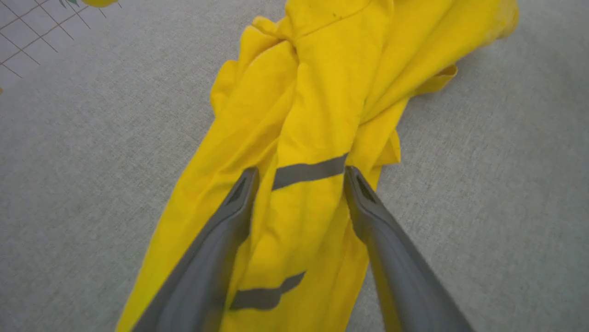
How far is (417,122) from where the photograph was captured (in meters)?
0.132

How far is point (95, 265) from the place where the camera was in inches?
3.84

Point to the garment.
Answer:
[322, 92]

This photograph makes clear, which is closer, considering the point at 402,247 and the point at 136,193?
the point at 402,247

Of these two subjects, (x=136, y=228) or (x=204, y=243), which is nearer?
(x=204, y=243)

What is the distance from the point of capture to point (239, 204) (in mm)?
80

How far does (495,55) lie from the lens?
160 mm

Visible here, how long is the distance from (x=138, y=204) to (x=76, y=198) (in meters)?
0.033

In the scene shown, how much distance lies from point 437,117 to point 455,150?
0.022 m

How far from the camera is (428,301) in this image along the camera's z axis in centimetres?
5.2

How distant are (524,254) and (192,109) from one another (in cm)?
19.3

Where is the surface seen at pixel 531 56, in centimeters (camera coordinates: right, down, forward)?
(18.7, -7.8, 16.4)

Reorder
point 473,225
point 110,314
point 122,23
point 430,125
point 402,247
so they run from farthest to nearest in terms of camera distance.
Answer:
point 122,23 > point 430,125 > point 473,225 > point 110,314 > point 402,247

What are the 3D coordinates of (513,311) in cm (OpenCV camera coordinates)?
(10.5, 7.3, 9.8)

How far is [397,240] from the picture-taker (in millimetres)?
67

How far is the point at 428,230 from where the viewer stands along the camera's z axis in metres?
0.109

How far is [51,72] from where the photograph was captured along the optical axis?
0.143 meters

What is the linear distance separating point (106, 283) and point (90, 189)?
0.151 feet

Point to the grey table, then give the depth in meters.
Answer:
[496,194], 0.119 meters
